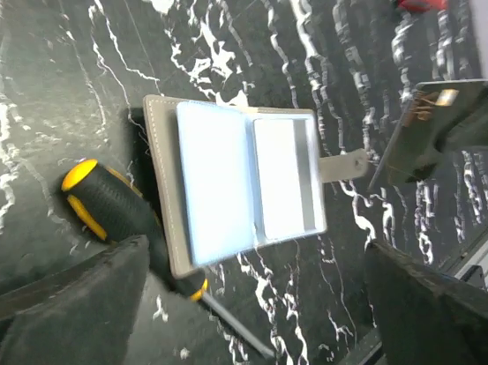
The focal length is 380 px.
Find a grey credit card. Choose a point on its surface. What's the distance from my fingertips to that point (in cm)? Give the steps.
Where the fingertips would meet: at (254, 246), depth: about 14.9 cm
Grey credit card: at (442, 100), depth: about 23.4 cm
Ahead = object depth - fingertip depth = 23.4 - 14.9 = 8.5 cm
Right of the fingertips: about 11.5 cm
Down from the fingertips: about -8.0 cm
Distance = sqrt(ahead^2 + right^2 + down^2) = sqrt(8.5^2 + 11.5^2 + (-8.0)^2) = 16.4 cm
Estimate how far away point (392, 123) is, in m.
0.41
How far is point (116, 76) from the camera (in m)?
0.22
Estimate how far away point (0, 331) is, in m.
0.07
